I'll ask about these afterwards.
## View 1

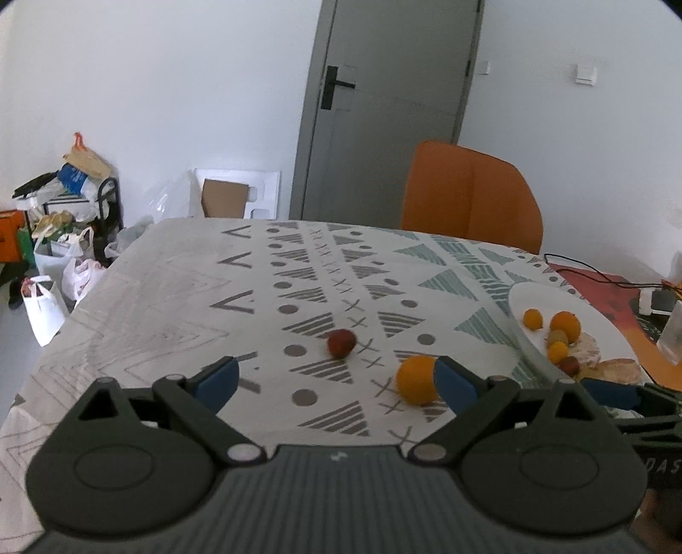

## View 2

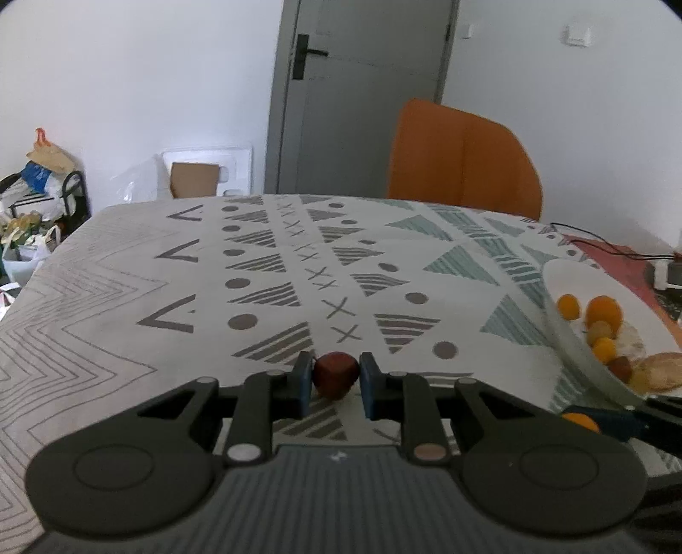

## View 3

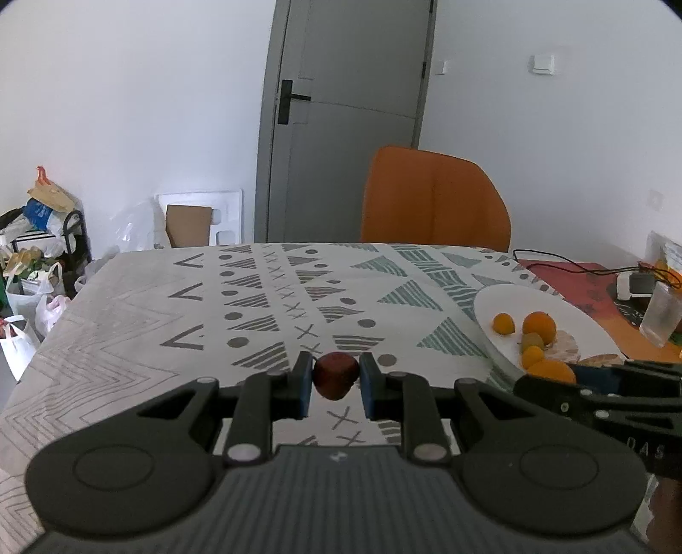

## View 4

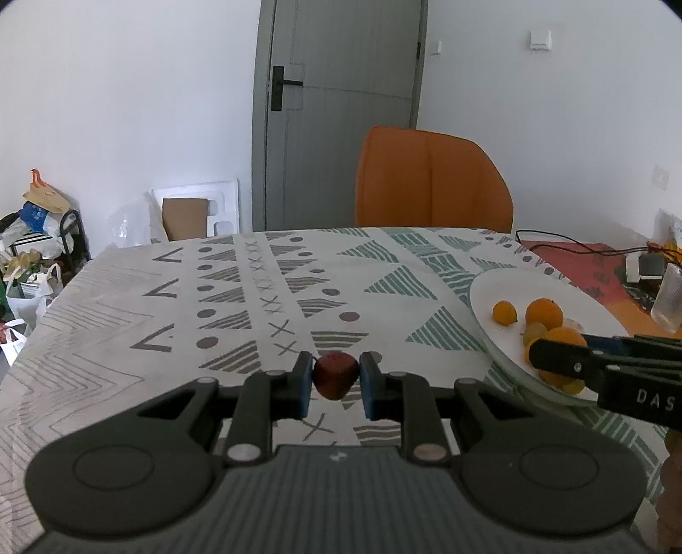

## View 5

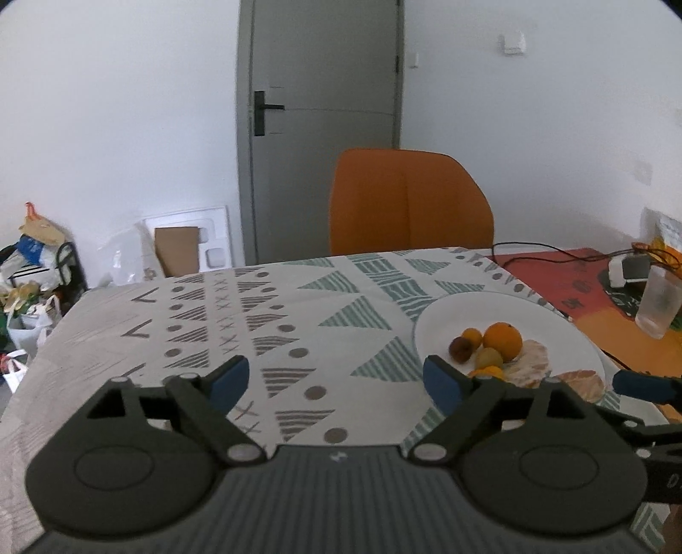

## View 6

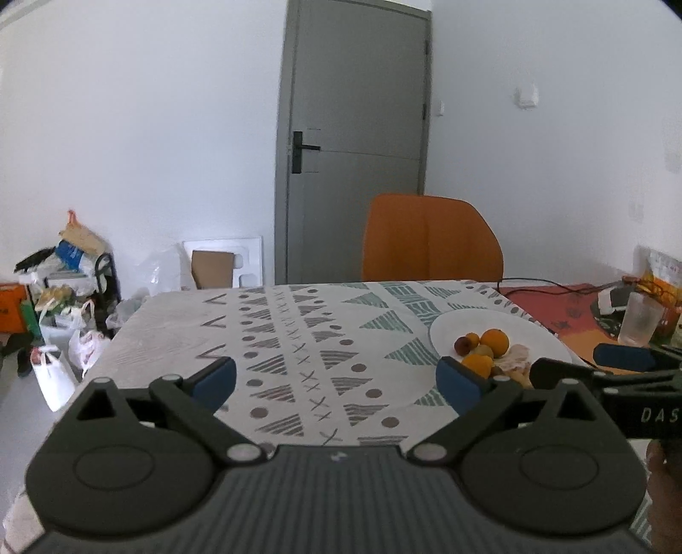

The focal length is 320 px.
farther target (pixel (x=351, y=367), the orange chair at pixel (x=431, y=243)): The orange chair at pixel (x=431, y=243).
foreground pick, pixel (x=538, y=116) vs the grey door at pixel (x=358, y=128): Pixel (x=538, y=116).
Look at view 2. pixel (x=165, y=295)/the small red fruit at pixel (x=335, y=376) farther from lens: Pixel (x=165, y=295).
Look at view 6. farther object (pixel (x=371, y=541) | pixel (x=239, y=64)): Pixel (x=239, y=64).
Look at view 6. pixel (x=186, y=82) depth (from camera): 1.311 meters.
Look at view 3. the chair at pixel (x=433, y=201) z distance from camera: 0.818 meters.
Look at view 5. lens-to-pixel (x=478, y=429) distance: 0.068 meters.
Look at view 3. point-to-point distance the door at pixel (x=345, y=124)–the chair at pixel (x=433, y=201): 0.957 meters.
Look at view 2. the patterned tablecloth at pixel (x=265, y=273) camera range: 0.243 meters.
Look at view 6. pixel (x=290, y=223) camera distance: 1.741 meters.
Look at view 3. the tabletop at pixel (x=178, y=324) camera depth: 0.283 meters.
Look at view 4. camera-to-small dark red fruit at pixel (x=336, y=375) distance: 0.135 meters.
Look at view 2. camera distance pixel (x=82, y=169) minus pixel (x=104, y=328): 0.990 meters.
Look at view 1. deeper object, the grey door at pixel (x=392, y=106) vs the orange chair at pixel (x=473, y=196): The grey door.
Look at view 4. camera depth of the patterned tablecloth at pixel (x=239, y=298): 0.305 meters.
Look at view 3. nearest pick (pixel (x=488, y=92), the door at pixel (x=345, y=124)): Pixel (x=488, y=92).
